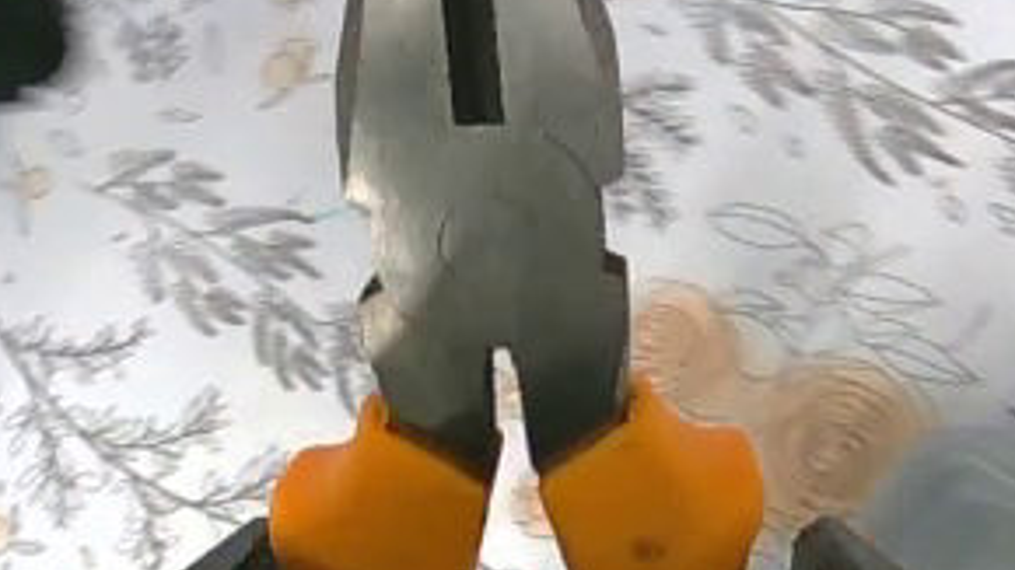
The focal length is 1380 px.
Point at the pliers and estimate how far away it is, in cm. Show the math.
Pixel: (481, 106)
Endpoints: (271, 519), (755, 465)
Size in pixels = sqrt((755 - 271)^2 + (519 - 465)^2) = 487 px
Real size: about 4.4 cm
Depth = focal length * real size / size in pixels = 1380 * 4.4 / 487 = 12.5 cm
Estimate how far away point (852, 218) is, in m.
0.27
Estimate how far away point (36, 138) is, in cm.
35.0
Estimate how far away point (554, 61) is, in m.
0.12
